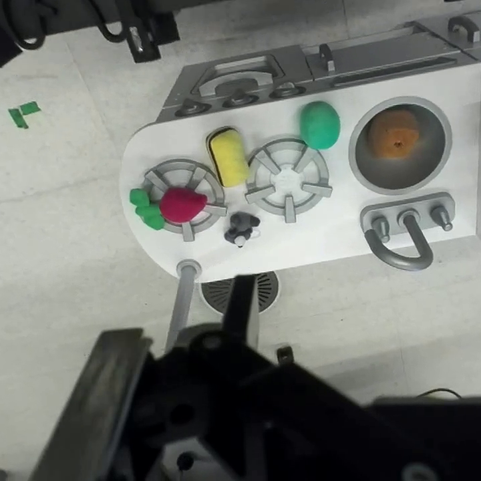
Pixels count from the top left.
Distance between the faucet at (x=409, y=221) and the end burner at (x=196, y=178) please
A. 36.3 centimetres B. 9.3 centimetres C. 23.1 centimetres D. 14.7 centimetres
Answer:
A
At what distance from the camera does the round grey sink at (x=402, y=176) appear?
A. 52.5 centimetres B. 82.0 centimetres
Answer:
B
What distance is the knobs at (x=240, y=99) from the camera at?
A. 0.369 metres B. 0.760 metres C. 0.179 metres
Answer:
B
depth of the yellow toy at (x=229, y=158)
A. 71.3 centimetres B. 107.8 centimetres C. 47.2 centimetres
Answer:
A
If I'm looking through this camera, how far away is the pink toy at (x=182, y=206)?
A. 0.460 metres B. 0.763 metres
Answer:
B
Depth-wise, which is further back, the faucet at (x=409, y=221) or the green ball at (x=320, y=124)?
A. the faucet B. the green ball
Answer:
A
